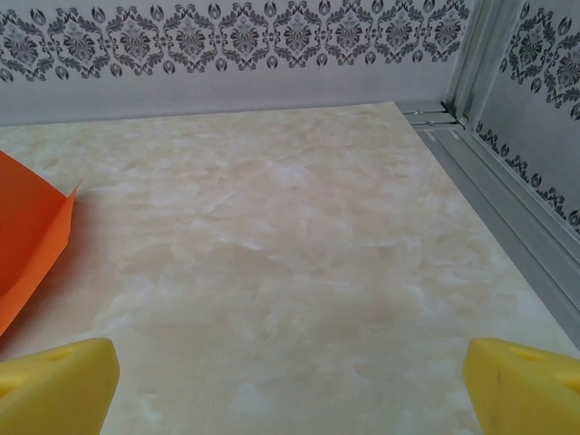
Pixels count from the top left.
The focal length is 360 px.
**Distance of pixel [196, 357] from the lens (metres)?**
Approximately 0.194 metres.

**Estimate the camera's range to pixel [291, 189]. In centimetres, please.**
Approximately 30.1 centimetres.

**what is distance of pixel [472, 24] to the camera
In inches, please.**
Approximately 15.2 inches.

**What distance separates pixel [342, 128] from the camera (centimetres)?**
Approximately 37.9 centimetres.

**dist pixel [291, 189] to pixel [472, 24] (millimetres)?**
Approximately 288 millimetres.

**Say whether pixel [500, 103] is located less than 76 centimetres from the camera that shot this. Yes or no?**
Yes.

